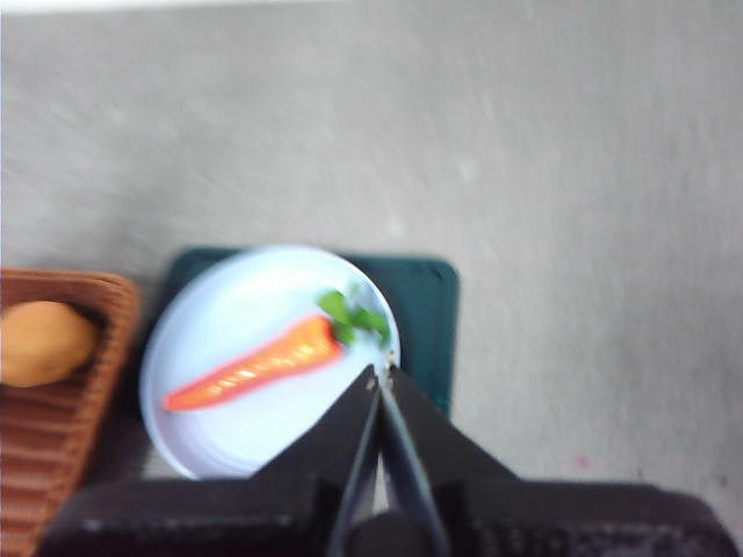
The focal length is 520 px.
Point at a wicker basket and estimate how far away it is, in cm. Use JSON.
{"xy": [50, 422], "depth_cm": 41.9}
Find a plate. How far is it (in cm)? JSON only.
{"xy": [244, 302], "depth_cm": 44.6}
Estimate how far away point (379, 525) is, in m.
0.076
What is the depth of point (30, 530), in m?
0.381
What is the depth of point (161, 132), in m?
0.581
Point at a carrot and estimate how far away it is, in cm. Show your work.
Position in the image: (308, 347)
Opposite edges: (162, 400), (332, 334)
Apparent span = √((332 − 162)² + (400 − 334)²) = 182 px
Physical span ≈ 13.7 cm
Distance = focal length × physical span ÷ apparent span = 520 × 13.7 ÷ 182 = 39.1 cm
